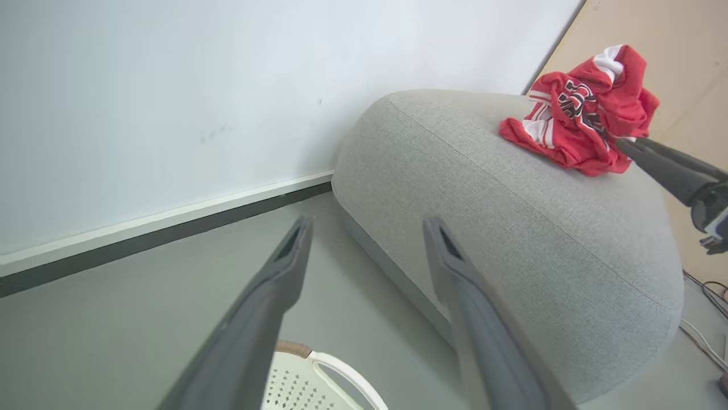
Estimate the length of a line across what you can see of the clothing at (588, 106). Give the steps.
Physical size ≈ 18.2 cm
Edges: (554, 161), (627, 45)
Size in the image = √((627 - 554)² + (161 - 45)²) = 137 px
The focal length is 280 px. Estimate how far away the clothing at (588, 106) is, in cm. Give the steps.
Distance = focal length · physical size / size in the image = 280 · 18.2 / 137 = 37.2 cm
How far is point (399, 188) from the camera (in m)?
0.451
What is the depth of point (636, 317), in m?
0.301
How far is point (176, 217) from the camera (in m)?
0.470
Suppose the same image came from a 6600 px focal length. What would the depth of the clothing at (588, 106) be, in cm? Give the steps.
Distance = focal length · physical size / size in the image = 6600 · 18.2 / 137 = 876.8 cm
